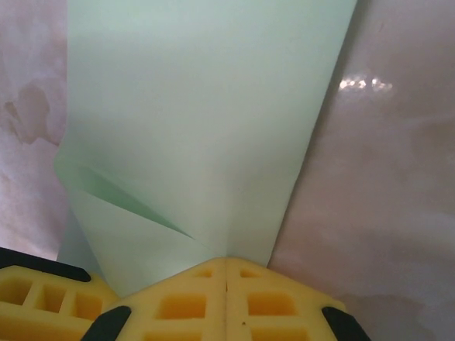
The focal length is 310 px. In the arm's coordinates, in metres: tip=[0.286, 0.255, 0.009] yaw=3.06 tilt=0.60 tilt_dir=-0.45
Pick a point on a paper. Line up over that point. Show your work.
Paper: at (203, 85)
Spot straight below the gripper: (229, 272)
Offset right in the image ≈ -0.008 m
Offset up in the image ≈ 0.056 m
Image right, in the arm's axes = (cos(yaw), sin(yaw)) = (cos(3.06), sin(3.06)) = (-0.997, 0.082)
Image up, in the arm's axes = (-sin(yaw), cos(yaw)) = (-0.082, -0.997)
Move = offset right × image right + offset up × image up = -0.008 × (-0.997, 0.082) + 0.056 × (-0.082, -0.997) = (0.003, -0.056) m
Target = tip + move = (0.286, 0.255) + (0.003, -0.056) = (0.289, 0.199) m
Distance to move = √(0.003² + (-0.056)²) = 0.056 m
Lined up before the move (within 0.02 m)? 0.056 ≥ 0.02, so no
